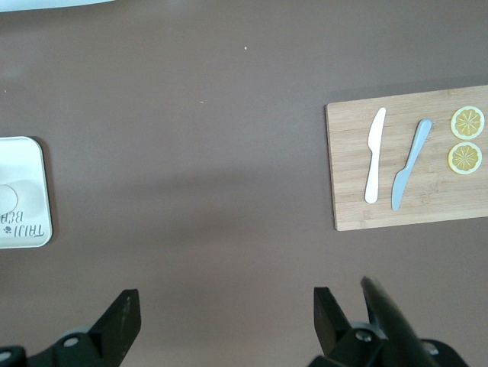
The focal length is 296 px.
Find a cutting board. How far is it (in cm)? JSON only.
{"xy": [355, 160], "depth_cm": 54.2}
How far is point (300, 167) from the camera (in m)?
0.562
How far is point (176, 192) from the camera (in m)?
0.576
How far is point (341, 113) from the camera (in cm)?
53.4
